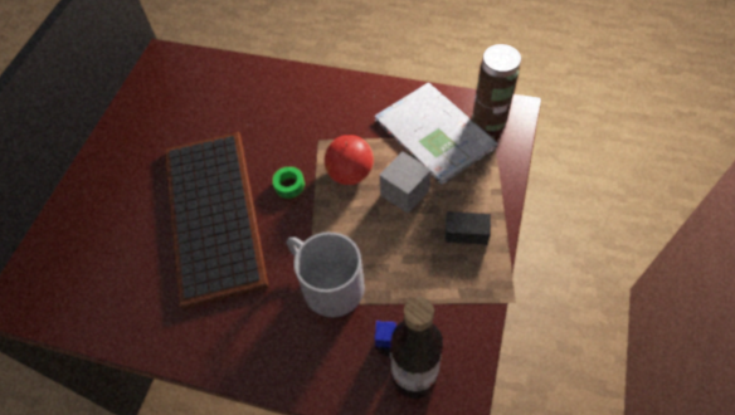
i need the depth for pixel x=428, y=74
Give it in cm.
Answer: 194.6cm
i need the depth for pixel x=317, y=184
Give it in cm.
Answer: 95.1cm
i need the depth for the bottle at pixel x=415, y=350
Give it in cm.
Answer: 62.3cm
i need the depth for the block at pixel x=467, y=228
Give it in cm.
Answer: 85.7cm
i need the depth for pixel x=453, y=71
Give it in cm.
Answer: 194.9cm
